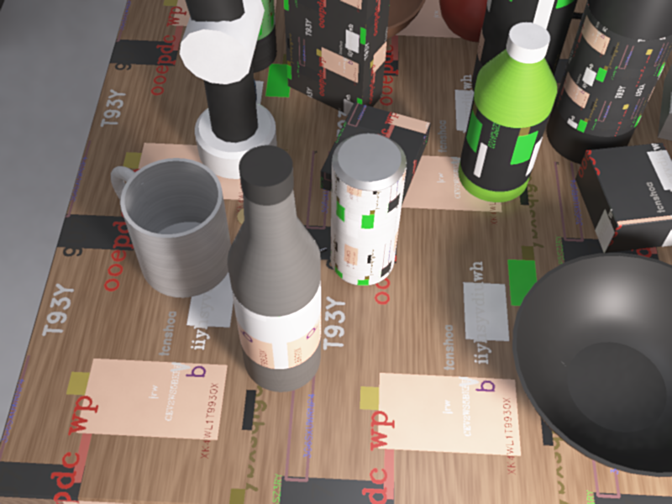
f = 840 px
Out of the bottle located at column 275, row 276 and pixel column 654, row 478, the one further from the camera is pixel column 654, row 478.
Relative to the camera, the box located at column 628, row 196 sits at a depth of 27.4 inches.
The can located at column 365, row 207 and the box located at column 628, row 196 are 9.6 inches apart.
In camera coordinates, the bowl located at column 602, row 359 has a depth of 25.6 inches.
Looking at pixel column 450, row 139 and pixel column 566, row 395, the one further back is pixel column 450, row 139.
The distance separating pixel column 649, row 55 and the bowl located at column 602, row 359 is roughly 9.5 inches.
Between pixel column 649, row 55 and pixel column 422, row 0, the nearer to the camera turns out to be pixel column 649, row 55.
Out of pixel column 228, row 105 and the can located at column 365, row 207, closest to the camera is the can located at column 365, row 207.
